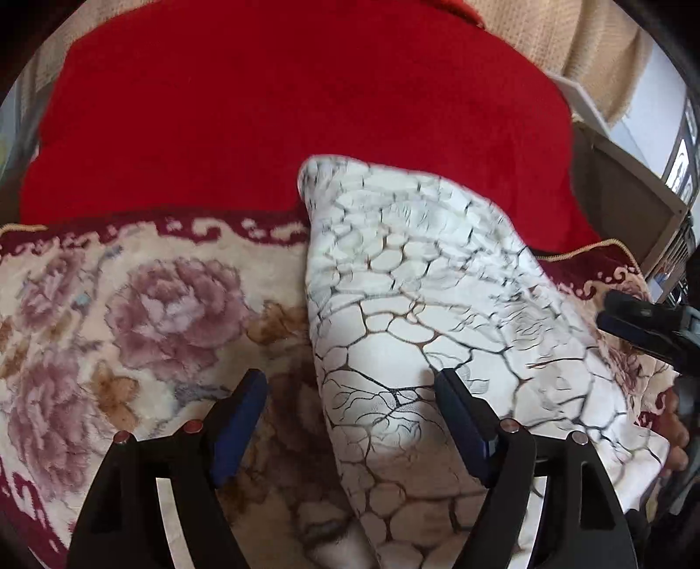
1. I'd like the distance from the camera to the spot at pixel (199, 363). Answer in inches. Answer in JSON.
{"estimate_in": 7.2}
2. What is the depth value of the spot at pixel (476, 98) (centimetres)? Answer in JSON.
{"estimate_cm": 36.9}
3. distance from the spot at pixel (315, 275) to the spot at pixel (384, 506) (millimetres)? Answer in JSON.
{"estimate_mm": 154}
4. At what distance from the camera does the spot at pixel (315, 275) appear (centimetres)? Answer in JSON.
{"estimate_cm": 19.5}
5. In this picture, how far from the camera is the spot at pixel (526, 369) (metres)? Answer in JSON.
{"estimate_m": 0.136}
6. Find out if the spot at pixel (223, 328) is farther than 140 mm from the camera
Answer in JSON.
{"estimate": true}
